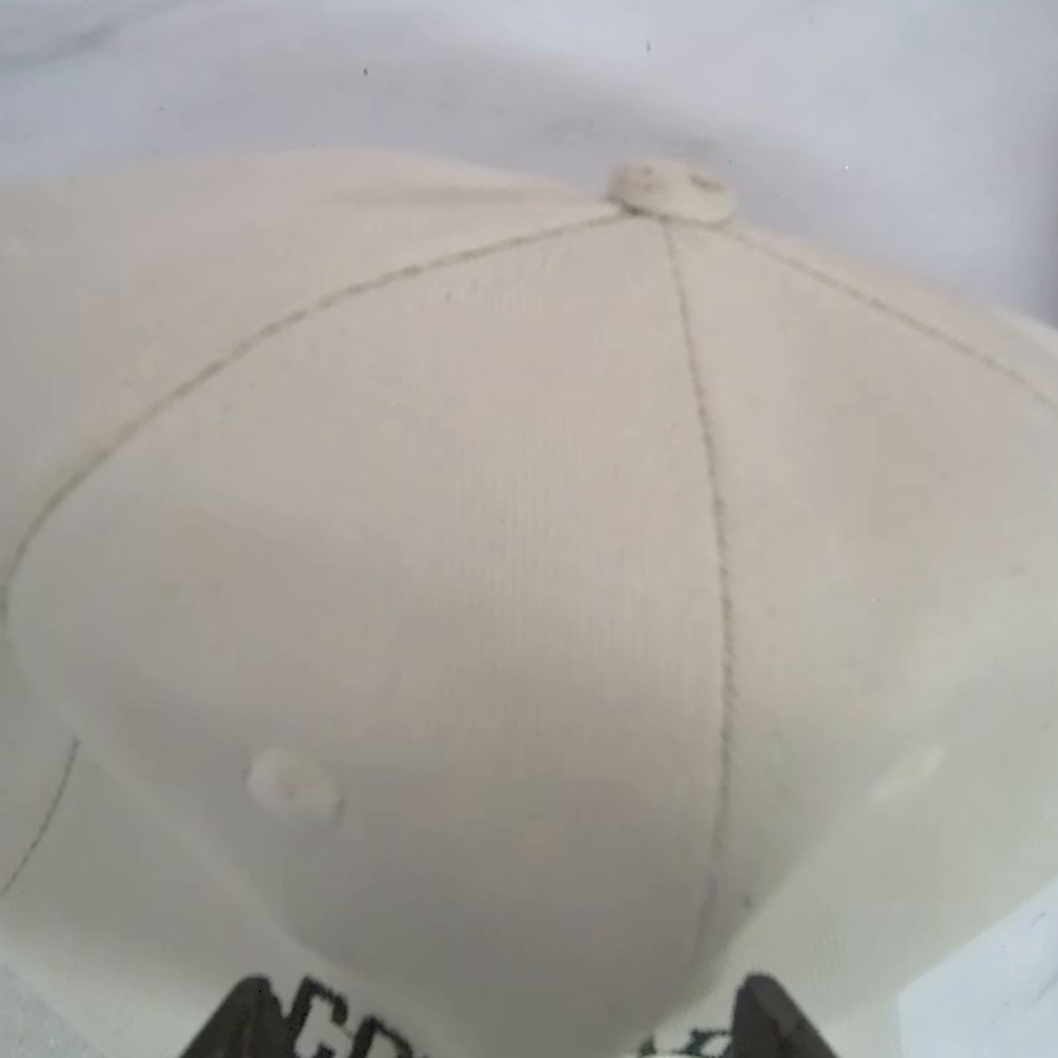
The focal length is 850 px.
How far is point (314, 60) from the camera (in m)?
0.170
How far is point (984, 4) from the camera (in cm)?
21.1
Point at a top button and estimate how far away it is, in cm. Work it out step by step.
Position in the image: (671, 191)
Opposite edges: (611, 177), (735, 205)
Size in the image = √((735 - 611)² + (205 - 177)²) = 127 px
True size ≈ 1.4 cm
Distance from the camera = focal length · true size / size in the image = 850 · 1.4 / 127 = 9.4 cm
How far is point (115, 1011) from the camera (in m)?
0.134
